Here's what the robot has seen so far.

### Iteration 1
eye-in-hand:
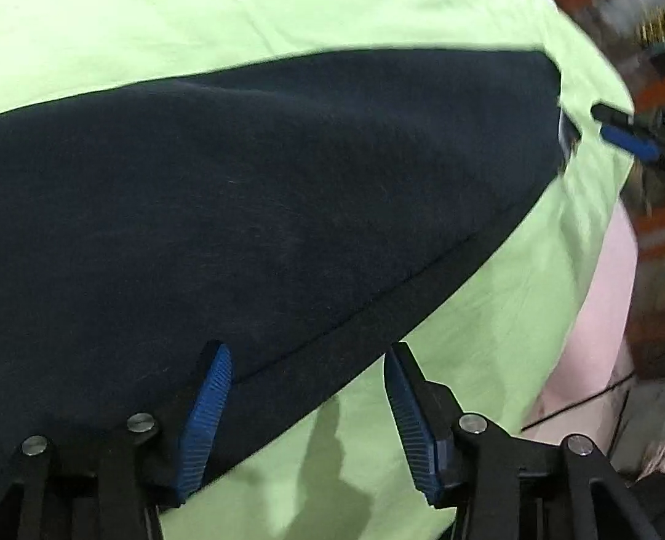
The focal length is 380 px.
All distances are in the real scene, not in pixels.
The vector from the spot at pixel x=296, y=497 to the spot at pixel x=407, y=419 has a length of 10 cm.

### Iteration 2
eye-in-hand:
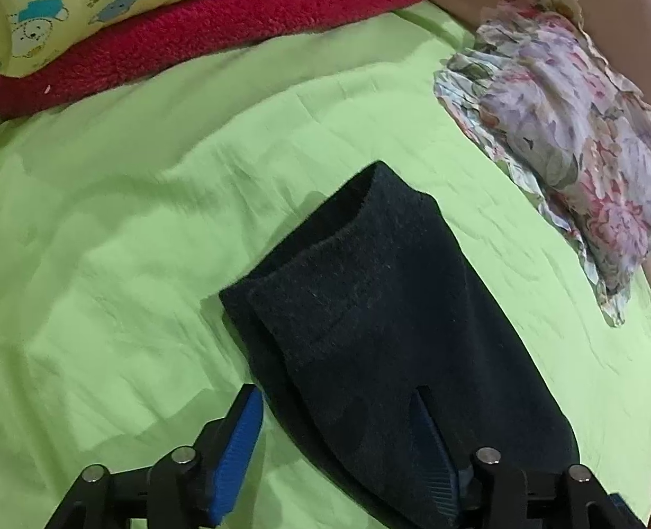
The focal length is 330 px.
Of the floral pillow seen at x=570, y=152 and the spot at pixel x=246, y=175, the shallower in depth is the spot at pixel x=246, y=175.
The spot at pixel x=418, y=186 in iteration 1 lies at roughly 19 cm from the camera.
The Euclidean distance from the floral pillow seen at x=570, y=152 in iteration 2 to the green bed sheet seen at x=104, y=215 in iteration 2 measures 45 cm.
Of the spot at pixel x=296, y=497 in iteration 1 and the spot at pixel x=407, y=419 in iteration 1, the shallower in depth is the spot at pixel x=407, y=419 in iteration 1.
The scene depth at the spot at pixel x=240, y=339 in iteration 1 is 14 cm.
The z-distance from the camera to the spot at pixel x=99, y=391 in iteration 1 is 11 cm.
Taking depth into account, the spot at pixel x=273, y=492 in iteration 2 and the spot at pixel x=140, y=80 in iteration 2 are 25 cm apart.
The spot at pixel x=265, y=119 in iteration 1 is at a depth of 16 cm.
